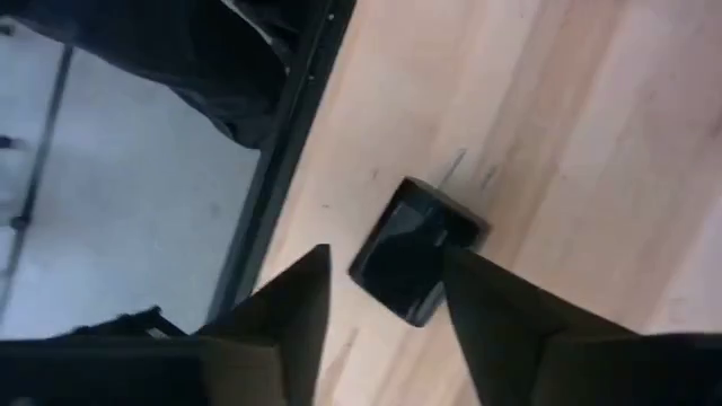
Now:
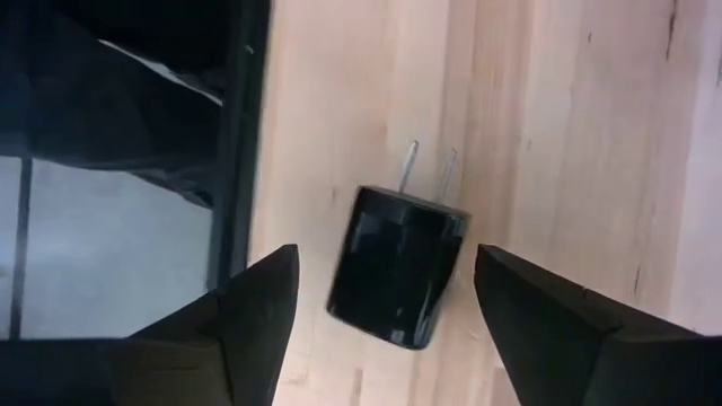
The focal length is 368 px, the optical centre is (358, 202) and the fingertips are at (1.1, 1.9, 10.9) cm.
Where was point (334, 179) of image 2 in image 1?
[378, 163]
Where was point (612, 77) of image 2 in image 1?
[658, 136]
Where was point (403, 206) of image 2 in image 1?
[434, 204]
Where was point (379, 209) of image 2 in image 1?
[415, 201]
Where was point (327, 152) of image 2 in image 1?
[379, 137]
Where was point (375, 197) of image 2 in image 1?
[414, 190]
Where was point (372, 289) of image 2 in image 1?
[391, 267]
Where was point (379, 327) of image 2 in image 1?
[395, 303]
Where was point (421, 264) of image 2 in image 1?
[439, 258]
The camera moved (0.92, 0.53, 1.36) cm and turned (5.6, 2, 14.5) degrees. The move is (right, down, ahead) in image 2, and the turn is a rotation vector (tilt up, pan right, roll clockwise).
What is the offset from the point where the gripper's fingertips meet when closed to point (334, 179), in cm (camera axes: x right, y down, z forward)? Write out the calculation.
Same point in image 1: (378, 163)
Lens distortion: small
With the camera's turn undone = (378, 163) rotated by (-5.6, -2, -14.5) degrees = (359, 197)
Disparity in x = 359 - 334 = 25 px
Pixels from centre = 359 - 358 = 1 px
Depth = (focal length · move right - pixels from centre · move ahead) / disparity = (368 · 0.92 - 1 · 1.36) / 25 = (338.56 - 1.36) / 25 = 337.2 / 25 = 13.5 cm
Right of the camera = (x - centre x) · depth / focal length = (334 - 358) · 13.5 / 368 = -0.9 cm
Down from the camera = (y - centre y) · depth / focal length = (179 - 202) · 13.5 / 368 = -0.8 cm
From the fingertips = (right, down, depth) - fingertips = (-0.9, -0.8, 13.5) - (1.1, 1.9, 10.9) = (-2.0, -2.7, 2.6) cm
If I closed now, would that point be between the fingertips? no
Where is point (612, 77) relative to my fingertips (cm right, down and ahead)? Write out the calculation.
Same point in image 1: (658, 136)
Lens distortion: small
With the camera's turn undone = (658, 136) rotated by (-5.6, -2, -14.5) degrees = (611, 106)
Disparity in y = 106 - 77 = 29 px
Pixels from centre = 106 - 202 = -96 px
Depth = (focal length · move down - pixels from centre · move ahead) / disparity = (368 · 0.53 - (-96) · 1.36) / 29 = (195.04 - (-130.56)) / 29 = 325.6 / 29 = 11.2 cm
Right of the camera = (x - centre x) · depth / focal length = (612 - 358) · 11.2 / 368 = 7.7 cm
Down from the camera = (y - centre y) · depth / focal length = (77 - 202) · 11.2 / 368 = -3.8 cm
From the fingertips = (right, down, depth) - fingertips = (7.7, -3.8, 11.2) - (1.1, 1.9, 10.9) = (6.6, -5.7, 0.3) cm
If I closed now, would that point be between the fingertips? no
